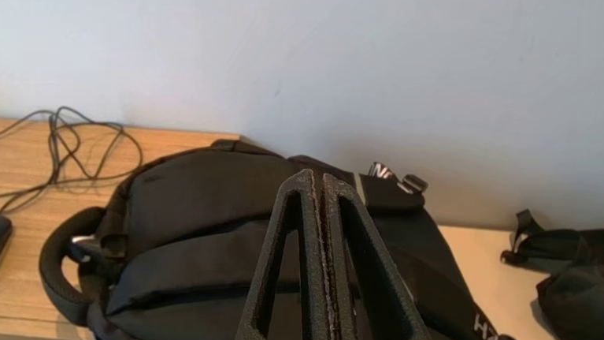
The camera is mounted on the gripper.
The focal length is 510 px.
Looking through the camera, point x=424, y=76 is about 721 millimetres away.
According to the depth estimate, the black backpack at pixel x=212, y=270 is 453 millimetres from the camera.
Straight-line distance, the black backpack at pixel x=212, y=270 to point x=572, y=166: 608 millimetres.
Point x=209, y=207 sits 532 millimetres from the camera.
